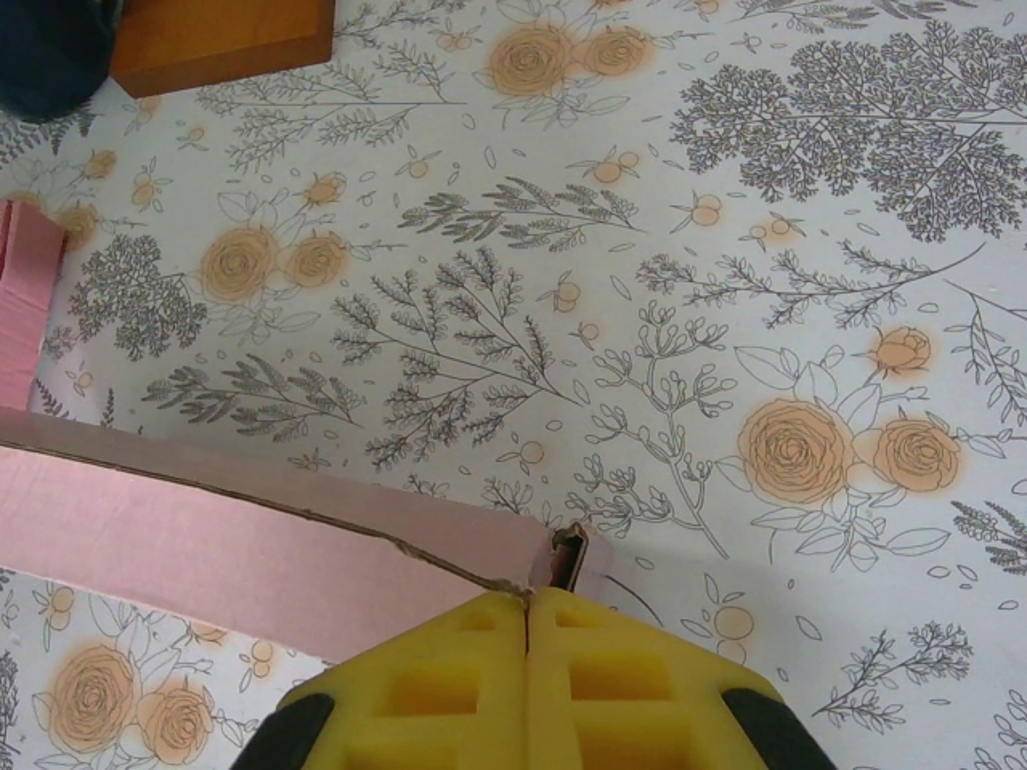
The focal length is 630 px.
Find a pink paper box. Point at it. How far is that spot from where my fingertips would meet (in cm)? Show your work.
Where the fingertips would meet: pixel (526, 623), depth: about 9.3 cm
Pink paper box: pixel (29, 239), depth: about 30.3 cm
Forward = object depth - fingertip depth = 30.3 - 9.3 = 21.0 cm
Right of the fingertips: about -24.0 cm
Down from the fingertips: about -10.6 cm
Distance = sqrt(forward^2 + right^2 + down^2) = sqrt(21.0^2 + (-24.0)^2 + (-10.6)^2) = 33.6 cm
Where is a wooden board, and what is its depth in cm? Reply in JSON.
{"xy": [177, 44], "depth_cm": 33.0}
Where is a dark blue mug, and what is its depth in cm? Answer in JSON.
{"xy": [55, 40], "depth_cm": 32.6}
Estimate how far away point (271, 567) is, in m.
0.10
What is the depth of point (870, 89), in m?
0.27
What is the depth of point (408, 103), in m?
0.31
